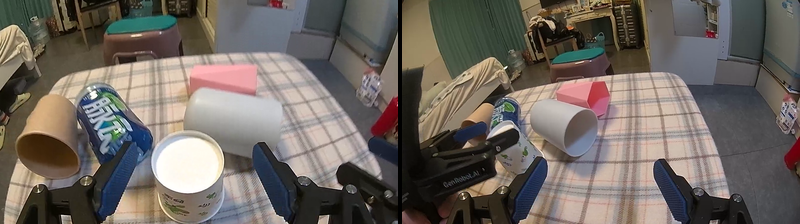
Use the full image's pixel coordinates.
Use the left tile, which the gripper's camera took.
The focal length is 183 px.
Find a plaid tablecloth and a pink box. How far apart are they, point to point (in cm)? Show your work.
Plaid tablecloth: pixel (314, 130), depth ≈ 23.6 cm
Pink box: pixel (223, 78), depth ≈ 24.6 cm
Gap in the image plane ≈ 16.5 cm
Depth gap = 24.6 - 23.6 = 1.0 cm
Straight-line distance = √(gap in the image plane² + depth gap²) = √(16.5² + 1.0²) = 16.5 cm
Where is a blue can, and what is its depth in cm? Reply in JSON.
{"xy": [109, 123], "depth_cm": 17.1}
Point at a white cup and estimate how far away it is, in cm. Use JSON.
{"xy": [232, 121], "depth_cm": 18.0}
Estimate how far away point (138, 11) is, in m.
1.648
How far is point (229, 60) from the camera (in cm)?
38.3
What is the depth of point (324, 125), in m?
0.240
